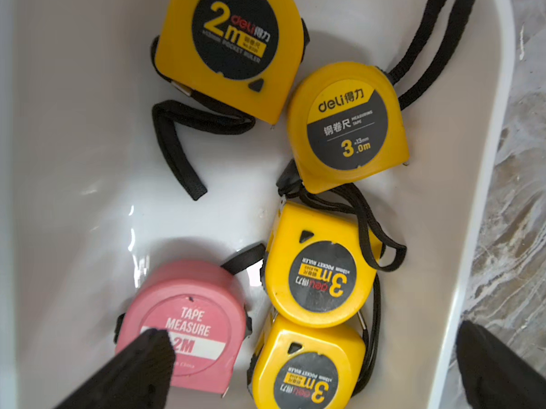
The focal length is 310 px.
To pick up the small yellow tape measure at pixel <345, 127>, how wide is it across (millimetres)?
Roughly 54 millimetres.
